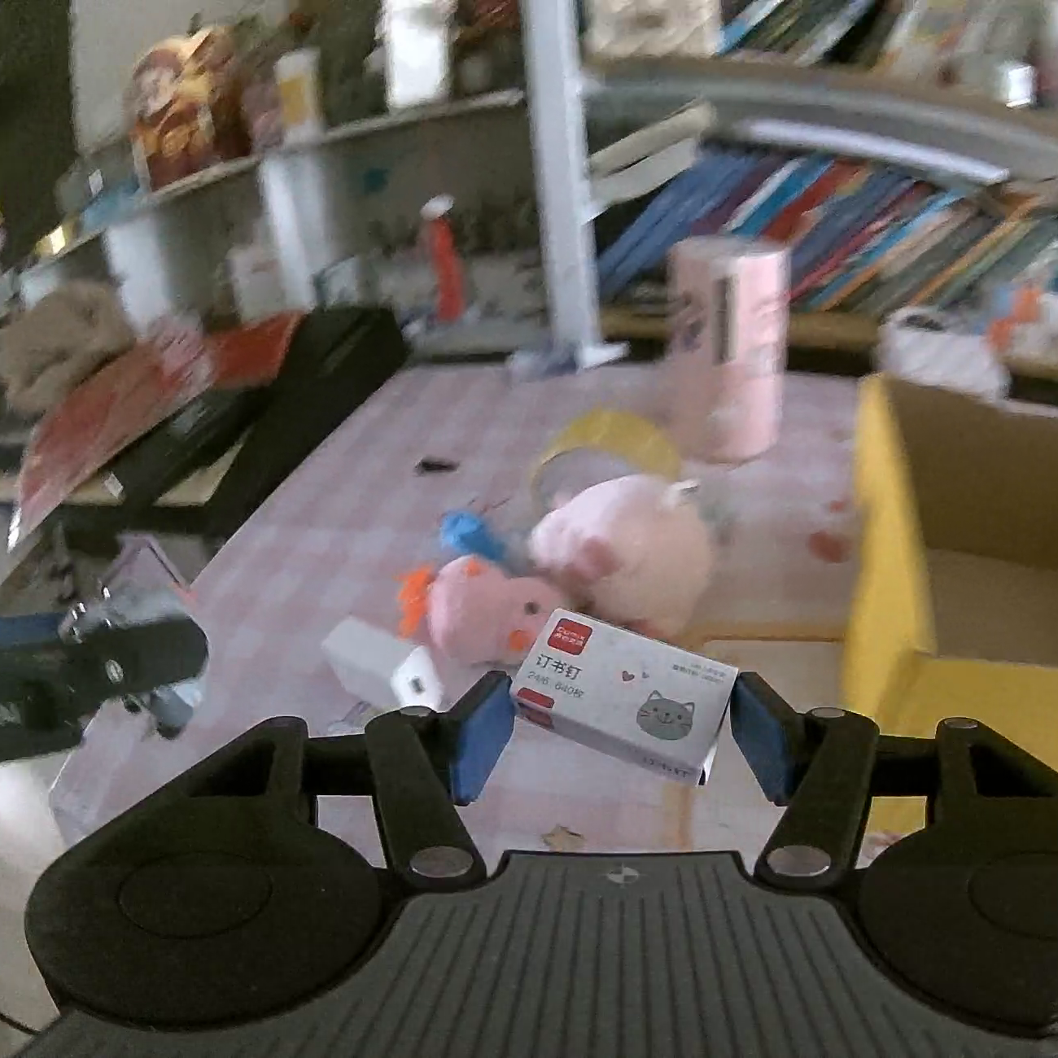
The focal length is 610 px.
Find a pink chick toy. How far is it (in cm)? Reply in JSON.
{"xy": [478, 607], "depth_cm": 29.6}
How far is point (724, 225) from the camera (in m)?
0.606
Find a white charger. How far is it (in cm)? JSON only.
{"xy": [385, 660], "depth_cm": 26.7}
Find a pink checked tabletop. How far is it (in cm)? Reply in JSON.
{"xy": [332, 522], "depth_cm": 43.2}
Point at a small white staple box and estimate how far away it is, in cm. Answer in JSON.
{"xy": [621, 697], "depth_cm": 13.3}
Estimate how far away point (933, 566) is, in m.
0.364
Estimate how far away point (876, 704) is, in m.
0.202
